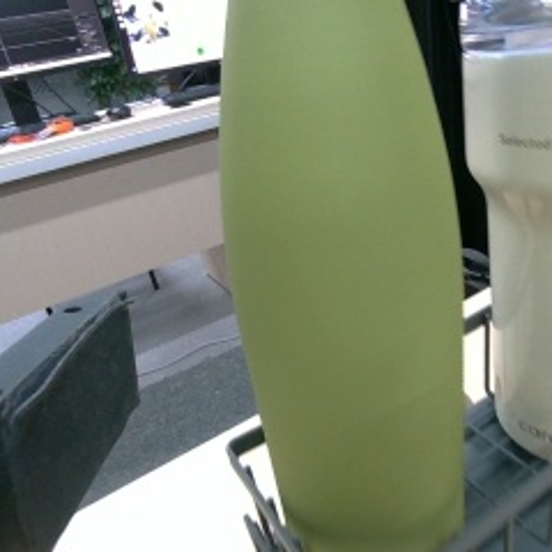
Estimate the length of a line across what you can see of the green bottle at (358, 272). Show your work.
Real size: about 6.0 cm
Endpoints: (233, 281), (458, 266)
Size in the image = sqrt((458 - 233)^2 + (281 - 266)^2) = 225 px
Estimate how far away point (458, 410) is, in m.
0.152
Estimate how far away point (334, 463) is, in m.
0.143
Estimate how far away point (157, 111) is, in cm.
146.8
